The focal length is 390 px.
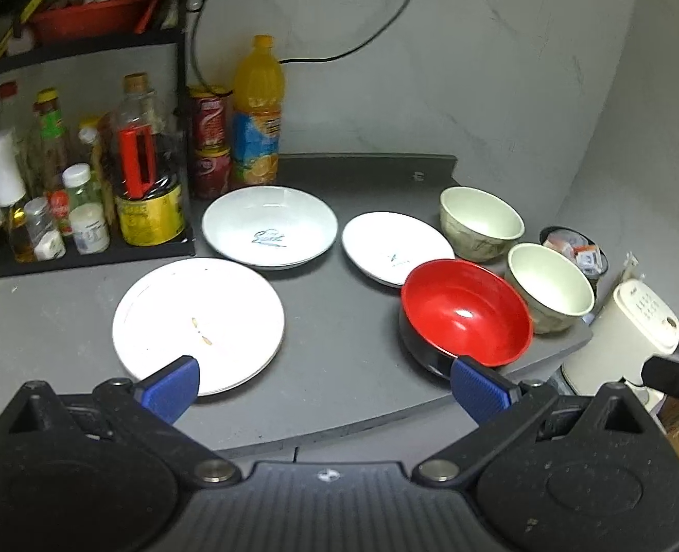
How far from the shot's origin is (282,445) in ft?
1.173

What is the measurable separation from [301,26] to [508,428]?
63.3 centimetres

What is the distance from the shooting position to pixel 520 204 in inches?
39.69

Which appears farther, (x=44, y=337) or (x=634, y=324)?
(x=634, y=324)

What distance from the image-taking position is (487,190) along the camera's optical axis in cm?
92.6

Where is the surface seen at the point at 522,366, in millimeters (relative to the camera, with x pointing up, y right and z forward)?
(-119, 239, 453)

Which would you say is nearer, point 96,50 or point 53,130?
point 96,50

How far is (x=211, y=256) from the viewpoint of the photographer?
0.520 meters

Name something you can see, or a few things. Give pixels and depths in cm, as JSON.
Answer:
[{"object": "orange drink bottle", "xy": [258, 115], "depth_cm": 52.5}, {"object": "flat white plate", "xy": [200, 323], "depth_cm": 42.2}]

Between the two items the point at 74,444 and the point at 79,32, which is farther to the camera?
the point at 79,32

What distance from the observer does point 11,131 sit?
333 millimetres

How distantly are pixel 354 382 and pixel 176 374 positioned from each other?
0.312 metres

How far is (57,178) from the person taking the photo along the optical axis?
0.410 meters

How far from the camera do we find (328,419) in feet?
1.215

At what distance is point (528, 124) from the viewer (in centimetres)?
81.7

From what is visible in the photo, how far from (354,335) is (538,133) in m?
0.769

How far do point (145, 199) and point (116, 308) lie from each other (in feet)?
0.467

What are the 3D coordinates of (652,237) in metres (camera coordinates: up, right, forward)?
(0.098, 0.868, 0.796)
